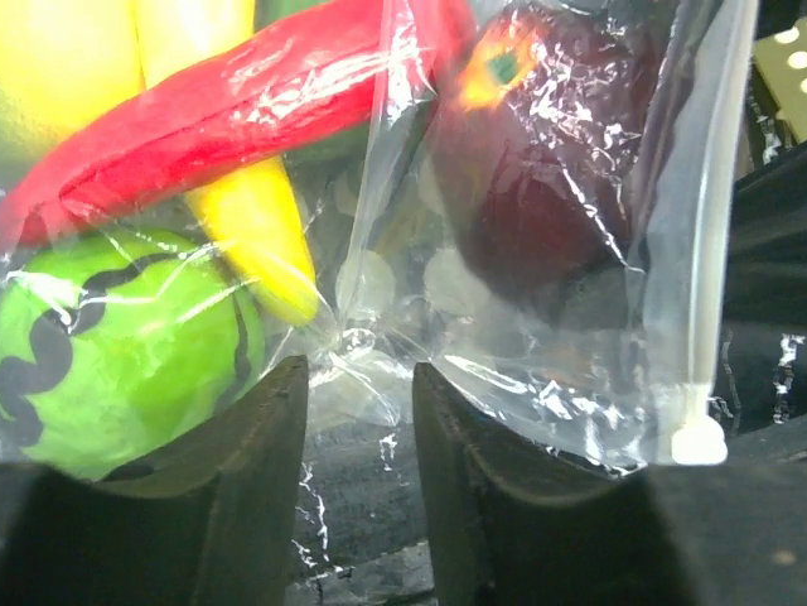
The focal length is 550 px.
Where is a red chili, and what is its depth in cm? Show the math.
Location: (274, 95)
Endpoints: (198, 63), (240, 166)
Size in pixels = √((240 - 198)² + (166 - 63)²) = 111 px
Physical size ≈ 2.9 cm
Distance = focal length · physical size / size in pixels = 550 · 2.9 / 111 = 14.4 cm
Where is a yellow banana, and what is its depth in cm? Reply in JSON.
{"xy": [243, 207], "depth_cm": 14.6}
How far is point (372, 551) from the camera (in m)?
0.253
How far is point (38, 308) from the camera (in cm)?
13.6
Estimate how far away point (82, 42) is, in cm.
14.1
